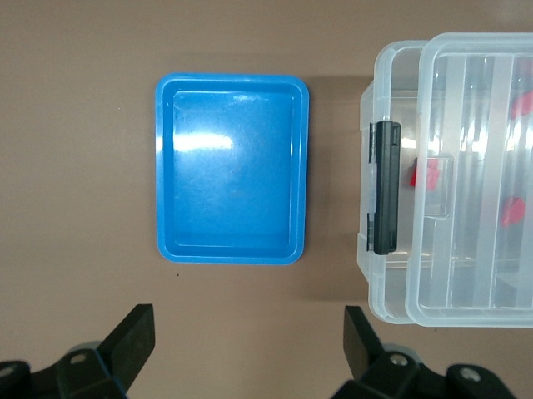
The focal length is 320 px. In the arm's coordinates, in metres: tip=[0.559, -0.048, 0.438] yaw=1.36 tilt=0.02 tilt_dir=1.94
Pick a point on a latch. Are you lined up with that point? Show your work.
Latch: at (384, 188)
Spot straight below the gripper: (260, 217)
Gap right in the image ≈ 0.170 m
Gap up in the image ≈ 0.057 m
Image right, in the arm's axes = (cos(yaw), sin(yaw)) = (cos(1.36), sin(1.36)) = (0.209, 0.978)
Image up, in the arm's axes = (-sin(yaw), cos(yaw)) = (-0.978, 0.209)
Move = gap right * image right + gap up * image up = 0.170 * (0.209, 0.978) + 0.057 * (-0.978, 0.209) = (-0.020, 0.178) m
Goal = tip + move = (0.559, -0.048) + (-0.020, 0.178) = (0.539, 0.130) m
Length of the move = sqrt((-0.020)^2 + 0.178^2) = 0.179 m
Lined up (within 0.02 m)? 0.179 >= 0.02, so no
